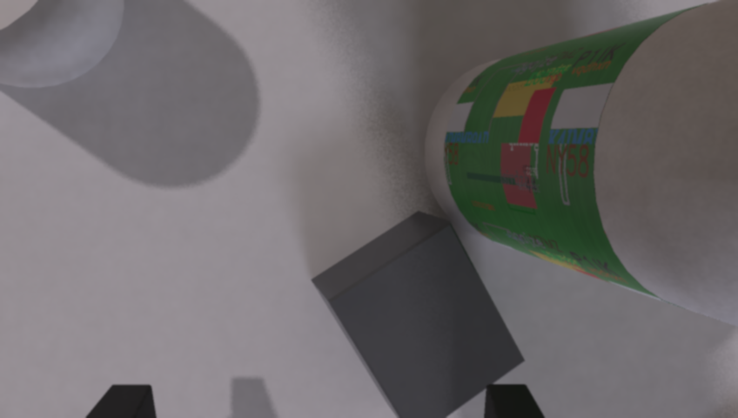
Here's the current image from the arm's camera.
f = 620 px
**Question:** What's the depth of the bottle located at (606, 156) in this frame?
**Answer:** I'd say 99 mm.

**Question:** What's the depth of the block located at (419, 318) in this frame?
**Answer:** I'd say 157 mm.

**Question:** What's the depth of point (507, 380) in this frame?
**Answer:** I'd say 194 mm.

**Question:** What's the depth of point (258, 329) in this frame?
**Answer:** I'd say 171 mm.

**Question:** What's the depth of point (43, 313) in this frame?
**Answer:** I'd say 156 mm.

